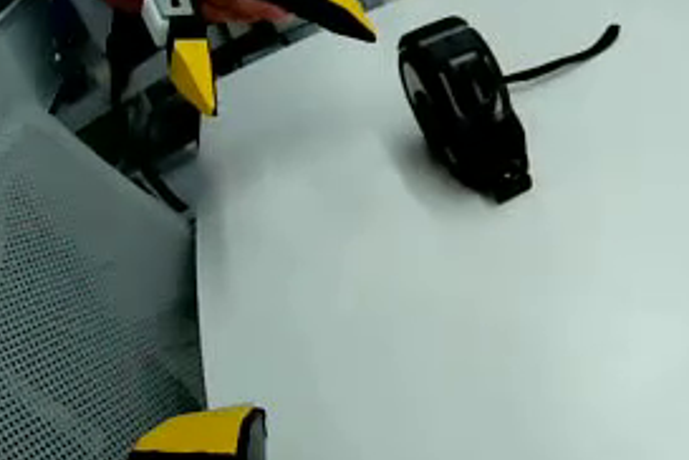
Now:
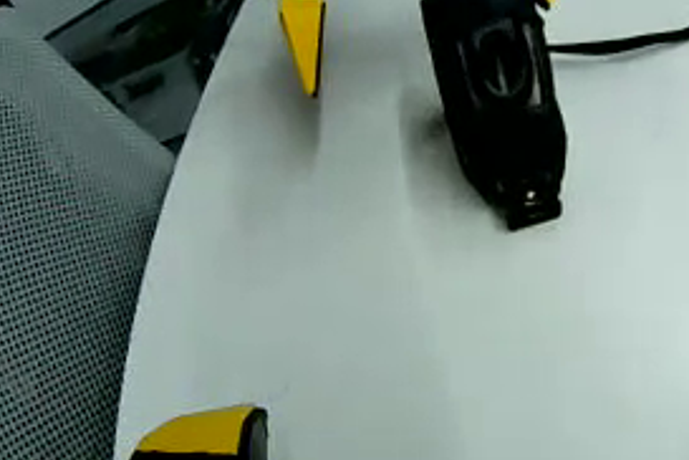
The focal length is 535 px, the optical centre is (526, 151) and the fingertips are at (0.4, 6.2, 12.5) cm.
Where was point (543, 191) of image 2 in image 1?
[516, 172]
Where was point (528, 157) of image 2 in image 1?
[500, 152]
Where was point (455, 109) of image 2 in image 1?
[438, 129]
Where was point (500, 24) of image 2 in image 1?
[469, 56]
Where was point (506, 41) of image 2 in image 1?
[477, 67]
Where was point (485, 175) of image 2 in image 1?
[472, 166]
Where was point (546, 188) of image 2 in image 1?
[518, 169]
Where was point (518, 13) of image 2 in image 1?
[479, 48]
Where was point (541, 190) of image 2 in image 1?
[514, 172]
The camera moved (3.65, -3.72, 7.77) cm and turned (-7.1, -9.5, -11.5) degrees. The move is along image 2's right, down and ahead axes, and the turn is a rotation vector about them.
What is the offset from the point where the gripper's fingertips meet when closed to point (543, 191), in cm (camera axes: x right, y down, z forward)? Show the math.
Match in image 1: (516, 172)
Lens distortion: small
Corrected for the turn = (516, 172) rotated by (7.1, 9.5, 11.5) degrees = (608, 112)
Parallax in y = 112 - 191 = -79 px
Pixels from centre = 112 - 151 = -39 px
Depth = (focal length * move down - pixels from centre * move ahead) / parallax = (535 * (-3.72) - (-39) * 7.77) / (-79) = (-1990.2 - (-303.03)) / (-79) = -1687.17 / (-79) = 21.4 cm
Right of the camera = (x - centre x) * depth / focal length = (543 - 526) * 21.4 / 535 = 0.7 cm
Down from the camera = (y - centre y) * depth / focal length = (191 - 151) * 21.4 / 535 = 1.6 cm
From the fingertips = (right, down, depth) - fingertips = (0.7, 1.6, 21.4) - (0.4, 6.2, 12.5) = (0.3, -4.6, 8.9) cm
Is that point where the fingertips would close? no
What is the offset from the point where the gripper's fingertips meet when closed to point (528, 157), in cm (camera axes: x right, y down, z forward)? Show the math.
Match in image 1: (500, 152)
Lens distortion: small
Corrected for the turn = (500, 152) rotated by (7.1, 9.5, 11.5) degrees = (596, 89)
Parallax in x = 596 - 528 = 68 px
Pixels from centre = 596 - 526 = 70 px
Depth = (focal length * move right - pixels from centre * move ahead) / parallax = (535 * 3.65 - 70 * 7.77) / 68 = (1952.75 - 543.9) / 68 = 1408.85 / 68 = 20.7 cm
Right of the camera = (x - centre x) * depth / focal length = (528 - 526) * 20.7 / 535 = 0.1 cm
Down from the camera = (y - centre y) * depth / focal length = (157 - 151) * 20.7 / 535 = 0.2 cm
From the fingertips = (right, down, depth) - fingertips = (0.1, 0.2, 20.7) - (0.4, 6.2, 12.5) = (-0.3, -6.0, 8.2) cm
Is that point where the fingertips would close? no
